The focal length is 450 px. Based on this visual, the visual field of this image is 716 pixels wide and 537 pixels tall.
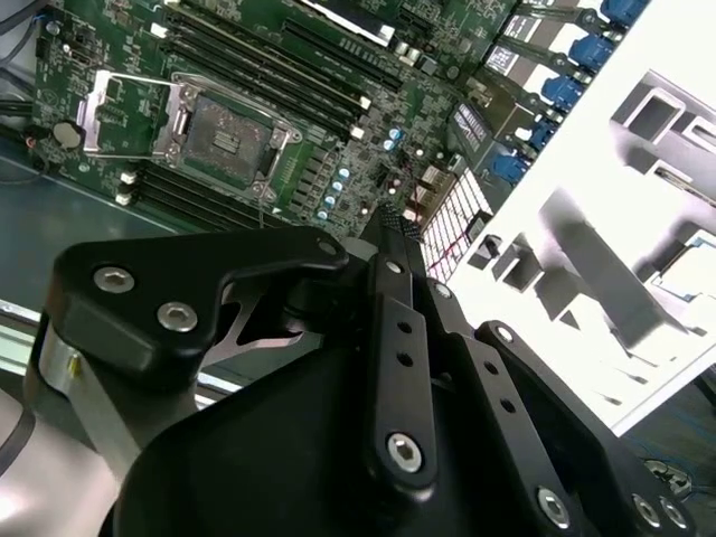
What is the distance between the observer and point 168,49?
0.304 m

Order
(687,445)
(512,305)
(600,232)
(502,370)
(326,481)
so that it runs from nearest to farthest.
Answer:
(326,481), (502,370), (600,232), (512,305), (687,445)

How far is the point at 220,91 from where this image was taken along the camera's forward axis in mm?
323

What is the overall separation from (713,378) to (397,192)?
122.6 cm

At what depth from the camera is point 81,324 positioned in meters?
0.070

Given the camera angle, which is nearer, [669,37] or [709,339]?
[669,37]

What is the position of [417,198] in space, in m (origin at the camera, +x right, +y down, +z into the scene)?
(0.048, -0.053, 0.346)

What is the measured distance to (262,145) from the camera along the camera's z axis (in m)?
0.343

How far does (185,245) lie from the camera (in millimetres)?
90

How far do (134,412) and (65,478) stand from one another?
425 millimetres

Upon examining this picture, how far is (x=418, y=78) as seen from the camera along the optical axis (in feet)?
1.035

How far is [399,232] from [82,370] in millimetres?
100

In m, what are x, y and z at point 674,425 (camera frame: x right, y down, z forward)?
(1.249, 0.626, 1.723)

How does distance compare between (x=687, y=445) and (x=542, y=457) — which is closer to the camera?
(x=542, y=457)

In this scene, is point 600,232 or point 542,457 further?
point 600,232

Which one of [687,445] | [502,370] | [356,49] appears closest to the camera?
[502,370]

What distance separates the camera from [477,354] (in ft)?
0.315

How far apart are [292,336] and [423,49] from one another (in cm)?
25.9

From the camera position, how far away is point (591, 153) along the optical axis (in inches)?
13.92

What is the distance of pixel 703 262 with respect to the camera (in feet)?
1.260

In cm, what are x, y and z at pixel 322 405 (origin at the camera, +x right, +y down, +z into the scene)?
(-0.6, 2.3, 7.4)

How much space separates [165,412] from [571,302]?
381 millimetres

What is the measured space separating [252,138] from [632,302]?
29.7cm
